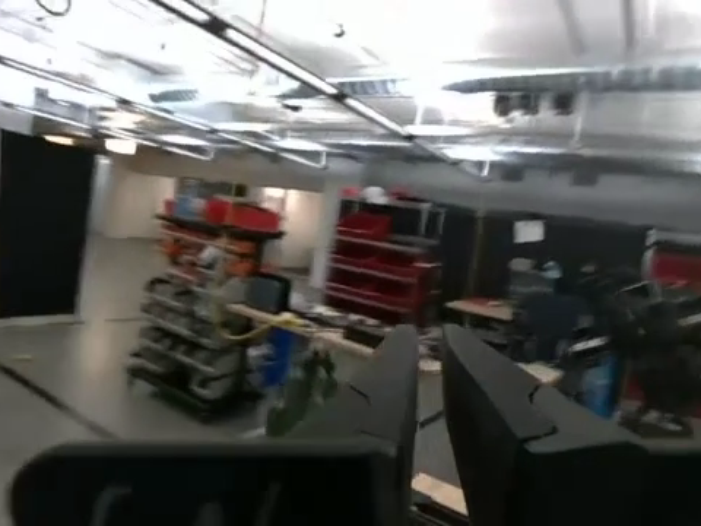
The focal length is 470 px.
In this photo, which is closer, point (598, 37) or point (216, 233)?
point (216, 233)

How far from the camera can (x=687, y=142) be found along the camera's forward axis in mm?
3983

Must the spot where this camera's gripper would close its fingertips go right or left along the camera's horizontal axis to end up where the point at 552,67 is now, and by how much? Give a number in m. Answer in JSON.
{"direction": "right", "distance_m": 1.631}

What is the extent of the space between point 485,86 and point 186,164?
3.71 metres

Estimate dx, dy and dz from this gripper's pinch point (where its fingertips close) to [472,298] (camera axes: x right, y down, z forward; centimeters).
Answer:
(136.1, 38.4, 513.8)

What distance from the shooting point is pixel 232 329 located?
2.98m

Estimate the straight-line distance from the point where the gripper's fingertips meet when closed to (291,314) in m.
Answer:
2.66

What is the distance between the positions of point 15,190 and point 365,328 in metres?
3.18

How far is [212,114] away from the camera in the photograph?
552.6 centimetres

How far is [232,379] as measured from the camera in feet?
10.40

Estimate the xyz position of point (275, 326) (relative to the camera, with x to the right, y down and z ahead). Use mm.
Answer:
(-411, 353, 2662)

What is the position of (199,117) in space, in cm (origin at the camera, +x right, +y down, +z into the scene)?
(-168.3, -162.9, 545.0)

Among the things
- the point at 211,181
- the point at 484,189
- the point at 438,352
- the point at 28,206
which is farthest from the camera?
the point at 211,181

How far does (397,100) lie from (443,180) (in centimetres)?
115.3

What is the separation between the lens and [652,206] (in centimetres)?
441.1

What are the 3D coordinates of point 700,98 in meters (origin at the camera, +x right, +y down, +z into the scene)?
(2.767, -1.303, 3.510)

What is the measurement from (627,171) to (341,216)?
312.9 cm

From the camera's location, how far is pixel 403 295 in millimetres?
5347

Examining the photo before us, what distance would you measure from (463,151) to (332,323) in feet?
11.48

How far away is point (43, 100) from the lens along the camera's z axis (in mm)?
4854

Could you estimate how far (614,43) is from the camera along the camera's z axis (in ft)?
10.81

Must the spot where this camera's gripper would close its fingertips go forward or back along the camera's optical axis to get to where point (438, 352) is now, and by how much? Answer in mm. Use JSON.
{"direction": "forward", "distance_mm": 2225}

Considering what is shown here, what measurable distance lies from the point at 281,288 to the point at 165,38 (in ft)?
9.61

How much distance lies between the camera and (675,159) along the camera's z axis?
426.7 centimetres

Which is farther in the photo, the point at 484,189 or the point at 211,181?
the point at 211,181

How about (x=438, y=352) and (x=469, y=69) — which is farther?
(x=469, y=69)

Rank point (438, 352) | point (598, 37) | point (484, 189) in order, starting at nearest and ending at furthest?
point (438, 352) < point (598, 37) < point (484, 189)
